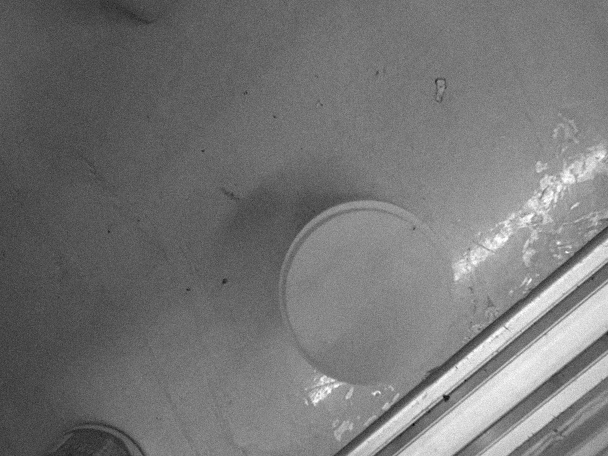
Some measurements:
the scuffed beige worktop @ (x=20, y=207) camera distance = 8.9 in
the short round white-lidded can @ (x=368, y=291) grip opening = 2.5 in
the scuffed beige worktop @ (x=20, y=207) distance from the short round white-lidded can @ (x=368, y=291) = 7.9 in
